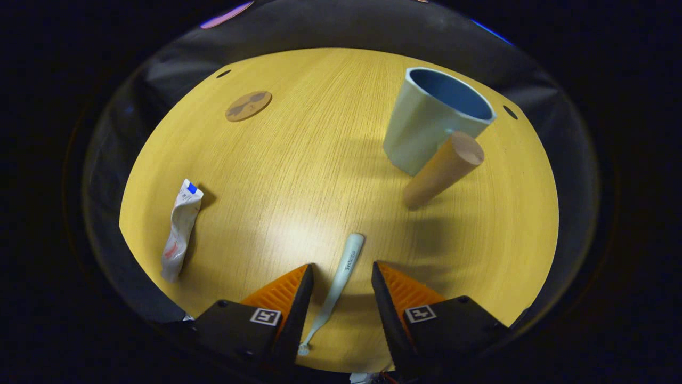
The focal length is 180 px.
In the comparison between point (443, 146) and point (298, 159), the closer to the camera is point (443, 146).
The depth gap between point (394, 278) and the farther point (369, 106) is 94 mm.
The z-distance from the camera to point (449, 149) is 71 mm.
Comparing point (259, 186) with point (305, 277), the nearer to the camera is point (305, 277).
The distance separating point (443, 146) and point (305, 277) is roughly 136 mm.
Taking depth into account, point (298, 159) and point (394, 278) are 157 mm apart.
